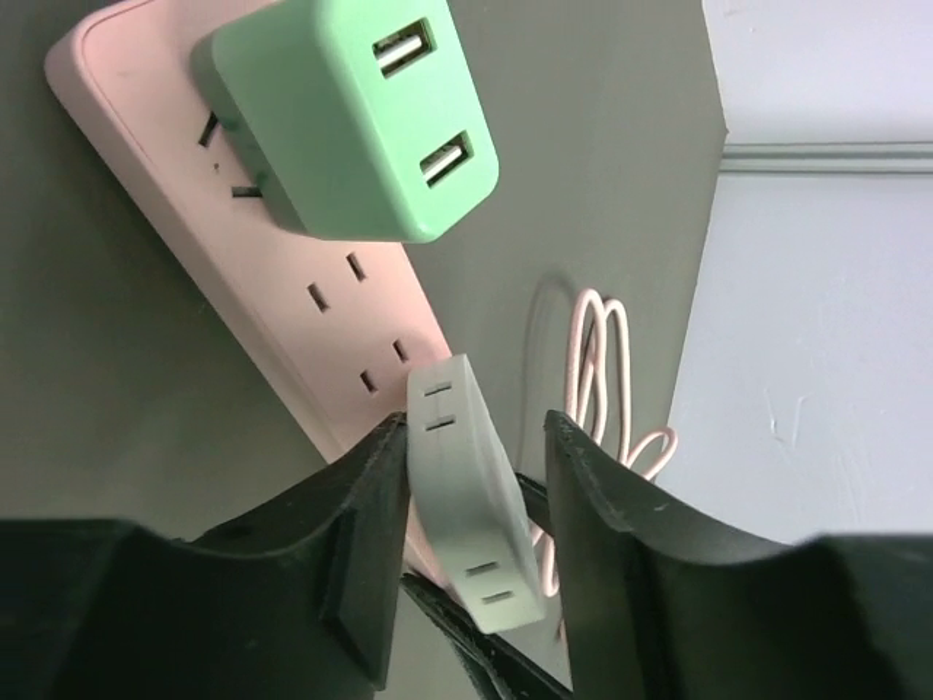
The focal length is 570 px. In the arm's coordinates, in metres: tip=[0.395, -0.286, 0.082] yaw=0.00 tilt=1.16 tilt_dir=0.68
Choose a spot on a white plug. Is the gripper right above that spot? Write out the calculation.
White plug: pixel (461, 477)
Where the gripper would land: (401, 408)
Offset right in the image ≈ -0.022 m (as if seen from straight overhead; perspective puts the point's pixel right of the landing spot)
Offset up in the image ≈ -0.003 m
Image right, in the arm's axes = (cos(yaw), sin(yaw)) = (cos(0.00), sin(0.00)) = (1.000, 0.000)
Image up, in the arm's axes = (-sin(yaw), cos(yaw)) = (0.000, 1.000)
Move = offset right × image right + offset up × image up = -0.022 × (1.000, 0.000) + (-0.003) × (0.000, 1.000) = (-0.022, -0.003) m
Target = tip + move = (0.395, -0.286) + (-0.022, -0.003) = (0.373, -0.289) m
Length of the move = √((-0.022)² + (-0.003)²) = 0.022 m
Lined up (within 0.02 m)? 0.022 ≥ 0.02, so no
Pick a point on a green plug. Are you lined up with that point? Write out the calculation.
Green plug: pixel (344, 102)
Where the gripper would land: (401, 408)
Offset right in the image ≈ -0.047 m
Offset up in the image ≈ 0.072 m
Image right, in the arm's axes = (cos(yaw), sin(yaw)) = (cos(0.00), sin(0.00)) = (1.000, 0.000)
Image up, in the arm's axes = (-sin(yaw), cos(yaw)) = (0.000, 1.000)
Move = offset right × image right + offset up × image up = -0.047 × (1.000, 0.000) + 0.072 × (0.000, 1.000) = (-0.047, 0.072) m
Target = tip + move = (0.395, -0.286) + (-0.047, 0.072) = (0.348, -0.214) m
Length of the move = √((-0.047)² + 0.072²) = 0.086 m
Lined up (within 0.02 m)? 0.086 ≥ 0.02, so no
